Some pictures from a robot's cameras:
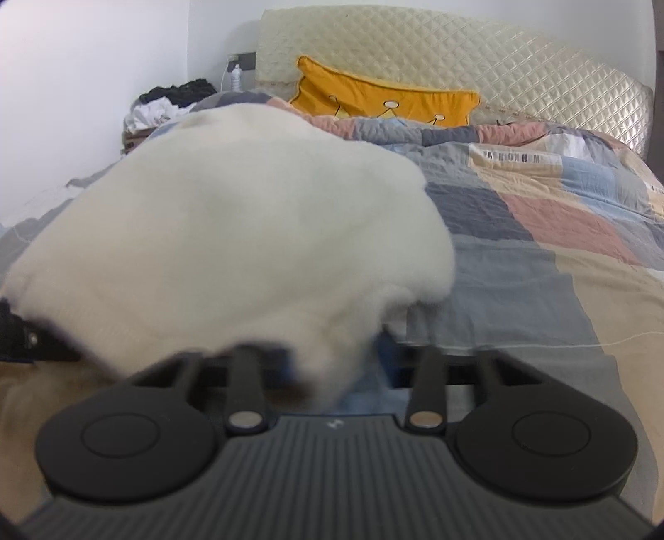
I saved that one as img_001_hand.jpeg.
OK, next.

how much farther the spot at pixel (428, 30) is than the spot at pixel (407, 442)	39.4 in
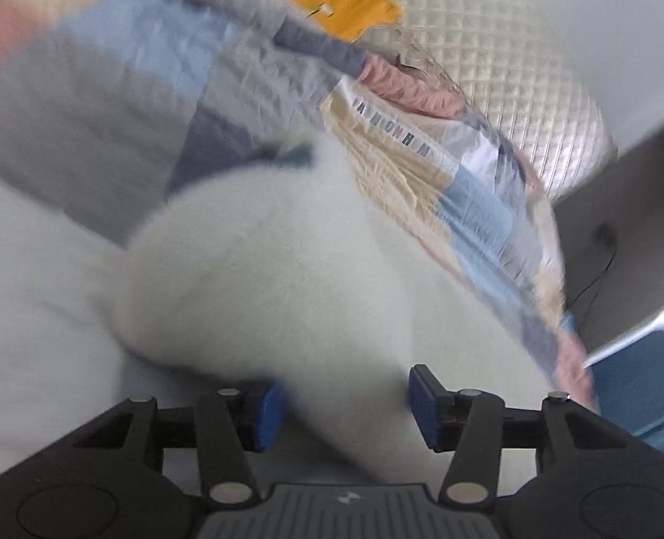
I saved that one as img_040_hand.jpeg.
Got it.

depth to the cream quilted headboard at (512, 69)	38.7 in
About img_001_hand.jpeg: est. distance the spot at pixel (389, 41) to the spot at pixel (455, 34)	12.0 in
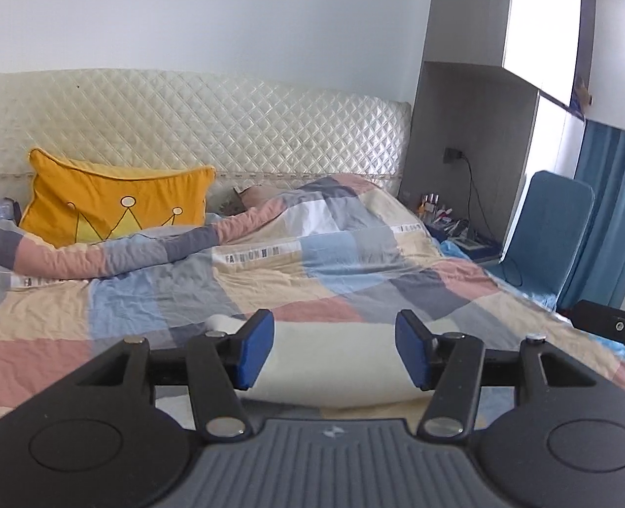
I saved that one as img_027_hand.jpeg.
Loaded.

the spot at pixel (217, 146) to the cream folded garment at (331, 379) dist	40.1 in
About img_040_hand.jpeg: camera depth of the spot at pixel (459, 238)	25.3 in
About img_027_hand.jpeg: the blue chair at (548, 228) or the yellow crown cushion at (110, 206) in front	the yellow crown cushion
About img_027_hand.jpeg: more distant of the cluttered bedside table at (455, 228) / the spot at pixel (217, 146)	the cluttered bedside table at (455, 228)
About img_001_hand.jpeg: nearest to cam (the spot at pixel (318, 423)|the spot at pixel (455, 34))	the spot at pixel (318, 423)
